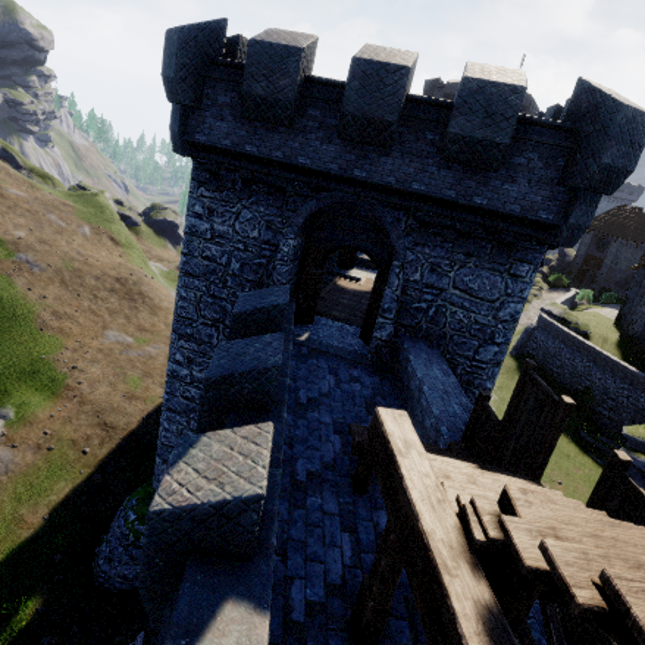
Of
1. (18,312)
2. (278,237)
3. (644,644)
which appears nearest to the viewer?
(644,644)

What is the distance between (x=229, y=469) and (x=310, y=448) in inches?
155

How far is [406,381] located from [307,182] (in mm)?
5678

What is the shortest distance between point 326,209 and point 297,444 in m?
7.26

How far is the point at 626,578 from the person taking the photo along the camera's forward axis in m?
1.96

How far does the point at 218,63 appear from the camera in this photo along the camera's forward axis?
11566 mm

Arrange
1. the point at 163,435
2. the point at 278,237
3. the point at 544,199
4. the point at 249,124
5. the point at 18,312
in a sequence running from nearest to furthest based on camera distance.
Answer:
the point at 544,199 < the point at 249,124 < the point at 278,237 < the point at 163,435 < the point at 18,312

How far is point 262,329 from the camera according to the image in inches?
432

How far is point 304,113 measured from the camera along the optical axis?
37.7 feet

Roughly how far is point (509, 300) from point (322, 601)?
8.67m

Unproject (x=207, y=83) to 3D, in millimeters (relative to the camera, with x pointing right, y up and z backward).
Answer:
(-3018, 6296, -11746)

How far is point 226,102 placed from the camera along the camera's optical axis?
1180 cm

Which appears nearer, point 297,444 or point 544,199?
point 297,444

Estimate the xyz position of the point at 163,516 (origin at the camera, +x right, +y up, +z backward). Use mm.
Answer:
(-1765, -2122, -5277)

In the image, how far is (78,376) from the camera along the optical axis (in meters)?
25.9

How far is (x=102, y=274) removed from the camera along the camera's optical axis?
35.3 meters

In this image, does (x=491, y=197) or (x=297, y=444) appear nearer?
(x=297, y=444)

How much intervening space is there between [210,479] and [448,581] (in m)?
3.52

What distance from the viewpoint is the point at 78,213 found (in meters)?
41.9

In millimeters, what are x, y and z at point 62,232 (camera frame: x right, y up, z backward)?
(-22083, 7646, -38243)

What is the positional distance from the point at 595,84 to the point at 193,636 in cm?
1215

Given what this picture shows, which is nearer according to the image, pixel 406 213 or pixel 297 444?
pixel 297 444

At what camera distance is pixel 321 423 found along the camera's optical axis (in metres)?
10.3
